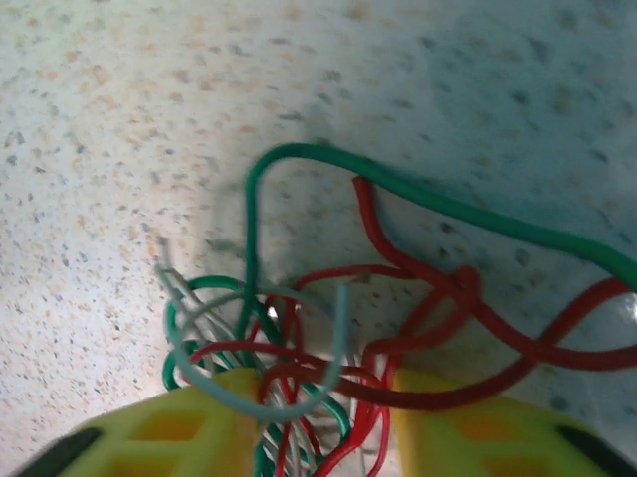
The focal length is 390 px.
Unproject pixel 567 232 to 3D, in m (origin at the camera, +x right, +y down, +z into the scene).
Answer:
(0.043, -0.002, 0.067)

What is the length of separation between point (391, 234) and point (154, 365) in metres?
0.10

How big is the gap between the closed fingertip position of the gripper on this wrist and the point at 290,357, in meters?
0.01

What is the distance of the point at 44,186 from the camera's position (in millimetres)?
117

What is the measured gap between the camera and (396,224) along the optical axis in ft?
0.26

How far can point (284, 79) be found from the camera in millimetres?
77

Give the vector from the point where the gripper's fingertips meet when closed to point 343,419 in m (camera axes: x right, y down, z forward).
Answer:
(0.005, 0.011, 0.007)

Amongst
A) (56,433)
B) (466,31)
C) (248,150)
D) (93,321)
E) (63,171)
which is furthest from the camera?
(56,433)

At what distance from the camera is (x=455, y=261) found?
3.03 inches

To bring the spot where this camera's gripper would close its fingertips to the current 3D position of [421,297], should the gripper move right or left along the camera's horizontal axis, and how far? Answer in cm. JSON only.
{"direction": "right", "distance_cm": 2.0}

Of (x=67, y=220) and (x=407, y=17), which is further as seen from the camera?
(x=67, y=220)

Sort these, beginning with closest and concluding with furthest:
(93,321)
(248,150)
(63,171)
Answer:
(248,150) < (63,171) < (93,321)

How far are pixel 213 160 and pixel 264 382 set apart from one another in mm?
52

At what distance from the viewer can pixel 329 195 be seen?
0.269 feet

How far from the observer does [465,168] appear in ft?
0.23

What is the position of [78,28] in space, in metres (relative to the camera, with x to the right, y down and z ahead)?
(-0.057, -0.051, 0.091)

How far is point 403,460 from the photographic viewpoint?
0.08 metres

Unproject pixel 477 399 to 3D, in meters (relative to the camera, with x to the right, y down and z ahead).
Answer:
(0.029, 0.030, 0.073)

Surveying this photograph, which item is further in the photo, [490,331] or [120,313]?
[120,313]

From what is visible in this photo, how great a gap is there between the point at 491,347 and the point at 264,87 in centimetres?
7.1

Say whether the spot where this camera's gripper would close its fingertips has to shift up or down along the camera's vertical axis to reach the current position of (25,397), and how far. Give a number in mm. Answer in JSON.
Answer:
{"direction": "down", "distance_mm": 37}

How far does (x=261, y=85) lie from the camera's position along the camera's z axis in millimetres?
79

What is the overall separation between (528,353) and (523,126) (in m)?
0.04

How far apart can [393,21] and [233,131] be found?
3.9 centimetres

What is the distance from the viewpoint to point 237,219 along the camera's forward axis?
94mm

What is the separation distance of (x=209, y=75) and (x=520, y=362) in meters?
0.09

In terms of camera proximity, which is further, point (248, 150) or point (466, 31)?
point (248, 150)
